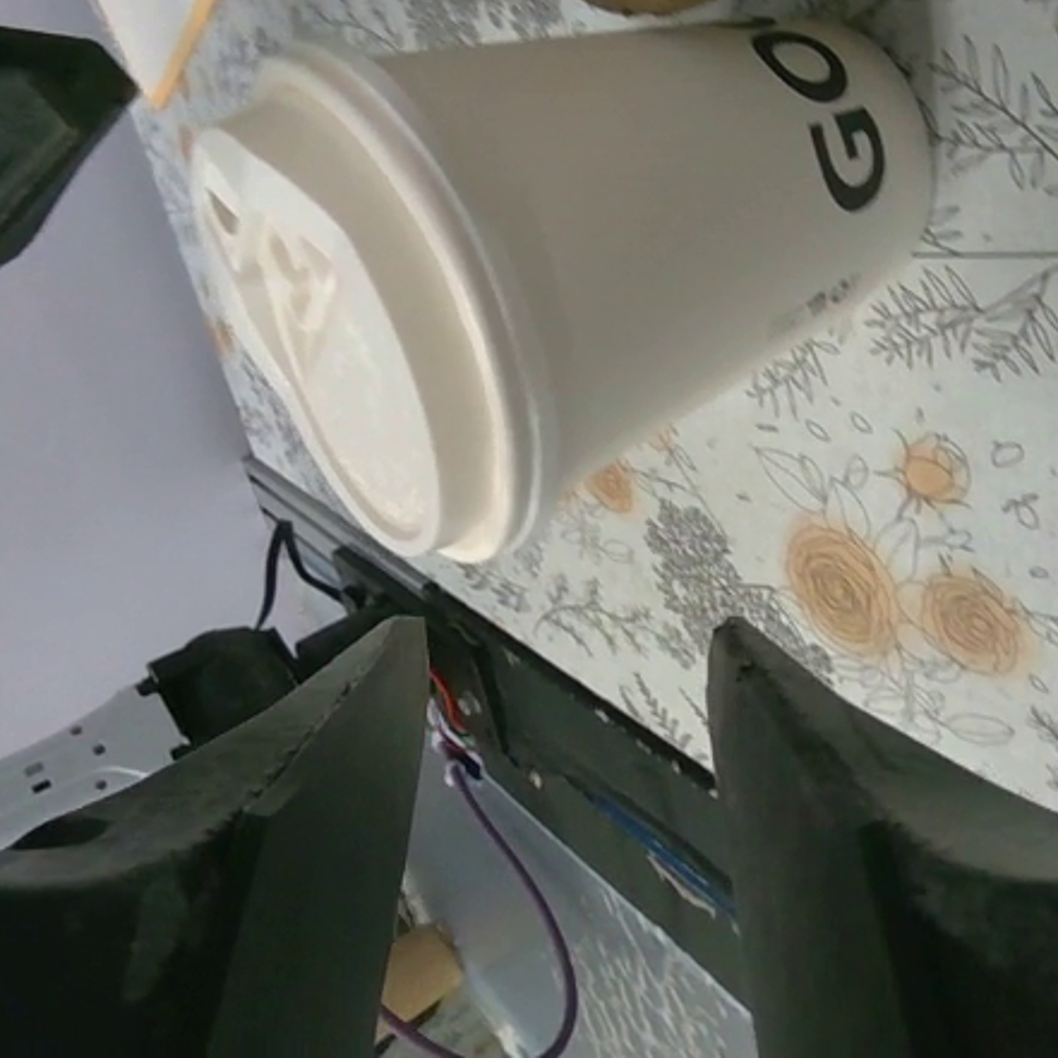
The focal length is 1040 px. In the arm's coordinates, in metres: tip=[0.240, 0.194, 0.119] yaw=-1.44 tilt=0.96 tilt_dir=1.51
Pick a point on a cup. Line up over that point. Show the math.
Cup: pixel (536, 229)
Spot straight below the gripper: (1054, 355)
Error right in the image: about -0.032 m
Error up in the image: about 0.043 m
Image right, in the arm's axes = (cos(yaw), sin(yaw)) = (cos(-1.44), sin(-1.44)) = (0.130, -0.991)
Image up, in the arm's axes = (-sin(yaw), cos(yaw)) = (0.991, 0.130)
Move = error right * image right + error up * image up = -0.032 * (0.130, -0.991) + 0.043 * (0.991, 0.130) = (0.038, 0.037) m
Goal = tip + move = (0.240, 0.194) + (0.038, 0.037) = (0.278, 0.231) m
Length of the move = sqrt(0.038^2 + 0.037^2) = 0.053 m
Lined up before the move (within 0.02 m)? 0.053 >= 0.02, so no
